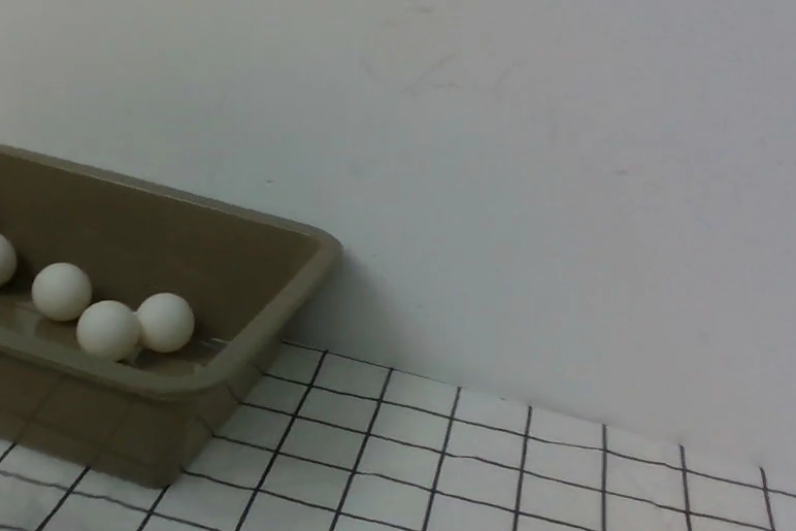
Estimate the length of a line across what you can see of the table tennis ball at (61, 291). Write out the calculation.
Physical size ~ 4.0 cm
Edges: (40, 312), (82, 271)
Size in pixels = sqrt((82 - 40)**2 + (312 - 271)**2) = 59 px
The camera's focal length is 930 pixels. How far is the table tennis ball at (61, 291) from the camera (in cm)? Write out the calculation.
Depth = focal length * physical size / size in pixels = 930 * 4.0 / 59 = 63.1 cm
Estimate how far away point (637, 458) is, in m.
0.588
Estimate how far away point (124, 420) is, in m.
0.485
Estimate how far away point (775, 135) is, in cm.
49.9
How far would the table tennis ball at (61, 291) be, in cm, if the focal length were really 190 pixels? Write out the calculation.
Depth = focal length * physical size / size in pixels = 190 * 4.0 / 59 = 12.9 cm
